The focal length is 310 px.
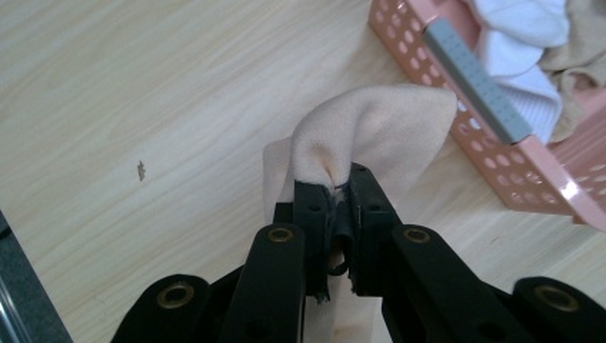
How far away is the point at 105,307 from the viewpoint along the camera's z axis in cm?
23.8

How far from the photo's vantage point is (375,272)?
0.082 metres

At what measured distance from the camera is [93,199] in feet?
0.813

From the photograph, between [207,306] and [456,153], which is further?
[456,153]

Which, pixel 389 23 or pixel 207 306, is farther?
pixel 389 23

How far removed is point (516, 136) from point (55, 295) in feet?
1.099

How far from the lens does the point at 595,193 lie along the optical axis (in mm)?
191

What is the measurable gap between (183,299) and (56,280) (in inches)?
10.14

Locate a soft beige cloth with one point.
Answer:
(372, 136)

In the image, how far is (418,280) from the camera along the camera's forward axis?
59mm

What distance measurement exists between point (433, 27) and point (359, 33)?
9.9 centimetres

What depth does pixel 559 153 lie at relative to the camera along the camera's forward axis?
0.238m

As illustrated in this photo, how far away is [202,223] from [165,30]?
0.167 meters

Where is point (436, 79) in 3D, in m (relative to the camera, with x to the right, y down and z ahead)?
(0.091, -0.063, 0.211)

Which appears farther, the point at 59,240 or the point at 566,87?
the point at 59,240

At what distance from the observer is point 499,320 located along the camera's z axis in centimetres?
4.9

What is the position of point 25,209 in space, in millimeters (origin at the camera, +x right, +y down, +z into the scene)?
(-224, 30, 248)

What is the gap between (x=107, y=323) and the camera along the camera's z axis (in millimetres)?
236
